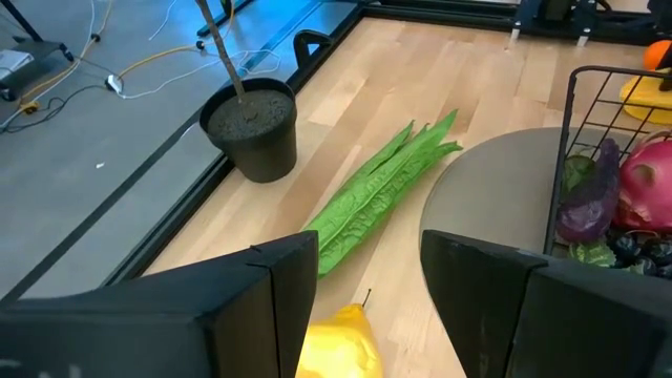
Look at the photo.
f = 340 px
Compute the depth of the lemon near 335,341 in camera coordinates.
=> Estimated at 0.9 feet.
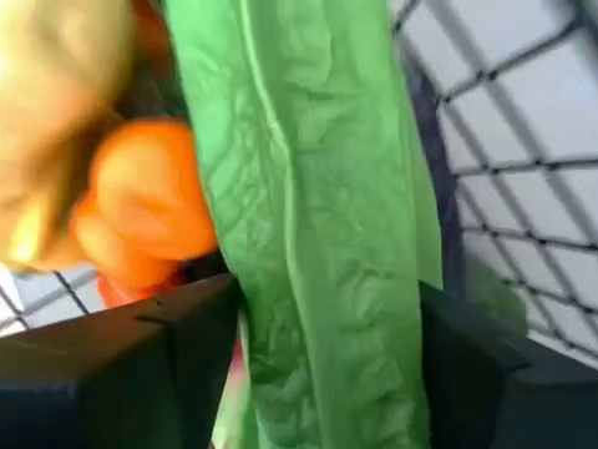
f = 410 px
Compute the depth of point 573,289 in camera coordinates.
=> Estimated at 0.7 feet.
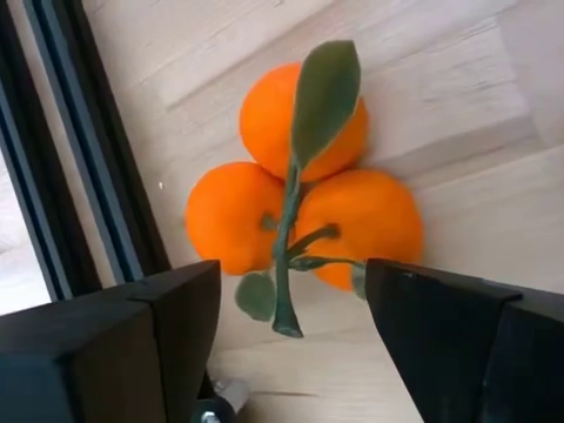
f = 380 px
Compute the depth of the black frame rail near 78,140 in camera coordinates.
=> Estimated at 0.7 feet.
